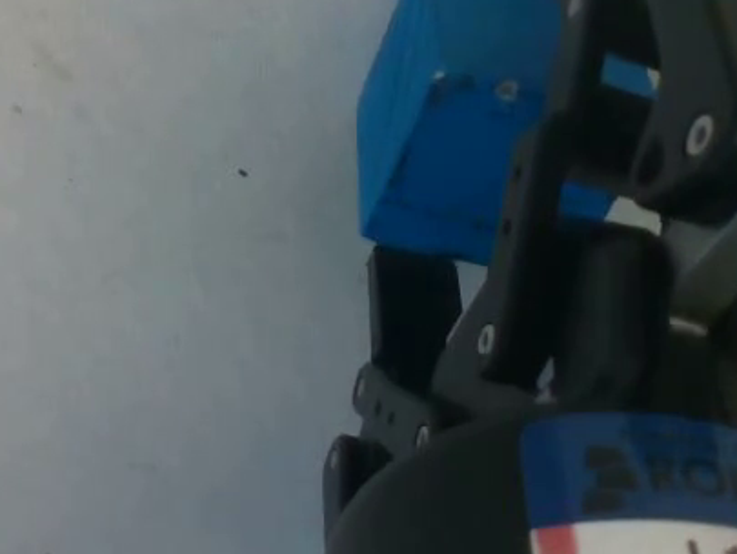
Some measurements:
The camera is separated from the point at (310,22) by 0.261 meters.
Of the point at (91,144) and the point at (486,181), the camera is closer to the point at (486,181).
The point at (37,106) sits 0.276 meters from the camera.
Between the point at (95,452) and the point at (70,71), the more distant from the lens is the point at (95,452).
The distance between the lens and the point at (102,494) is 0.400 meters.
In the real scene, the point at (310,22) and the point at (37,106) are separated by 0.073 meters, point to point.
